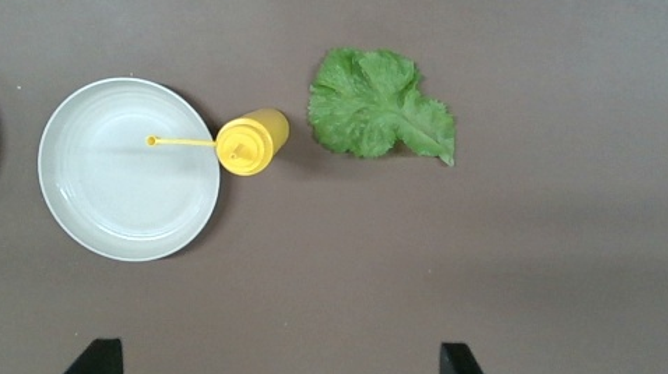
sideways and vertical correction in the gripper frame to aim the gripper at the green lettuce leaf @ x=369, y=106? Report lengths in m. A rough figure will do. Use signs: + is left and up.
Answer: -0.06, 0.07
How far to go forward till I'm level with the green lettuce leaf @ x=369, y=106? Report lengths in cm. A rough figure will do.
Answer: 40
